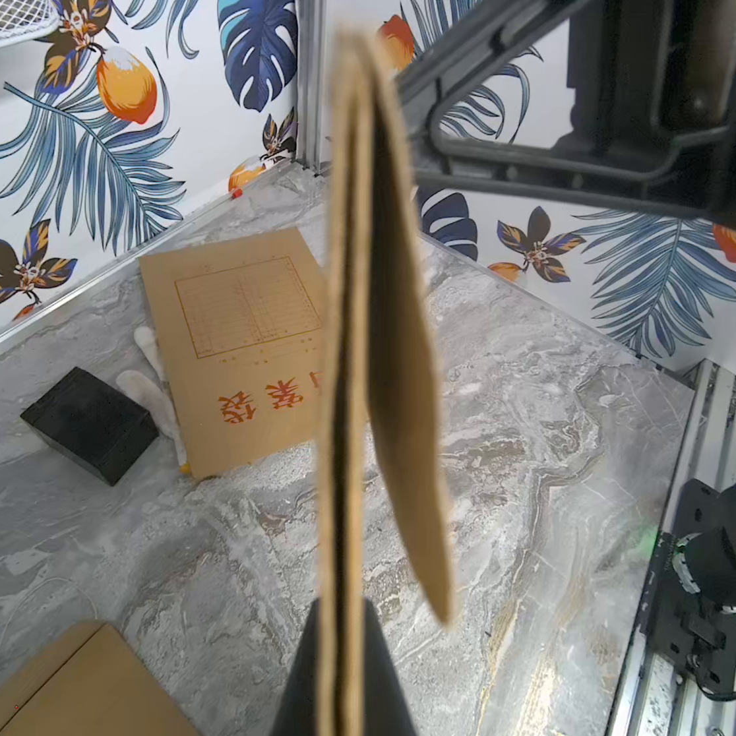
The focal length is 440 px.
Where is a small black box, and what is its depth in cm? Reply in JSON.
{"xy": [90, 425], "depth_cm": 43.0}
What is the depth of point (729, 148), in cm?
9.8
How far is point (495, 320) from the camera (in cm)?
63.6
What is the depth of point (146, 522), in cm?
42.8
